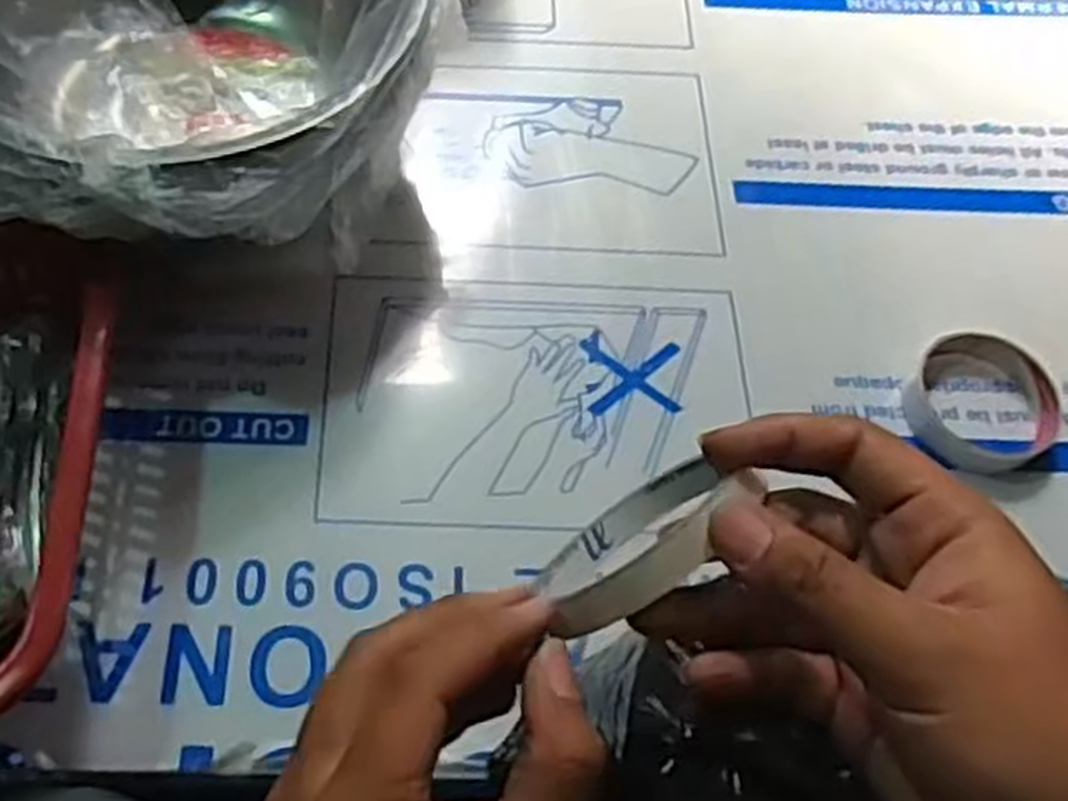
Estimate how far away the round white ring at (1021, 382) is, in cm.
59.8
